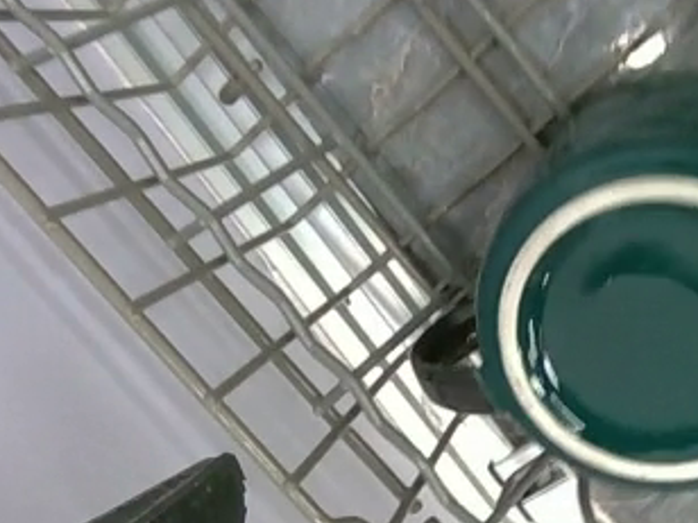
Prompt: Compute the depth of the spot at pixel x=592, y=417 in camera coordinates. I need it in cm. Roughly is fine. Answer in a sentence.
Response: The spot at pixel x=592, y=417 sits 19 cm from the camera.

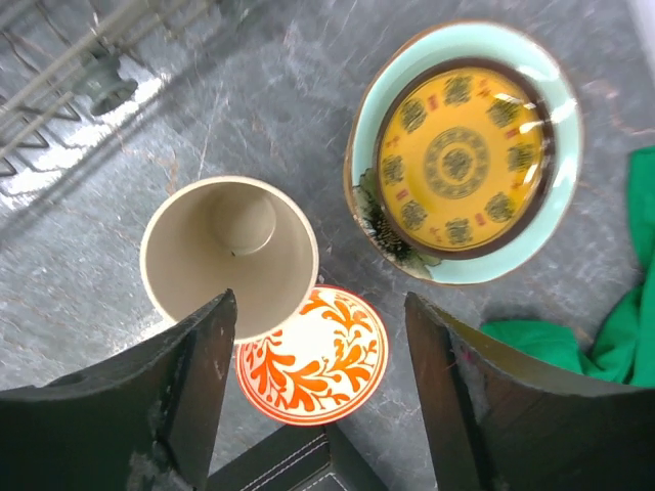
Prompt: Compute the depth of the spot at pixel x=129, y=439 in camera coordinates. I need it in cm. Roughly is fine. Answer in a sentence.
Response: The spot at pixel x=129, y=439 sits 7 cm from the camera.

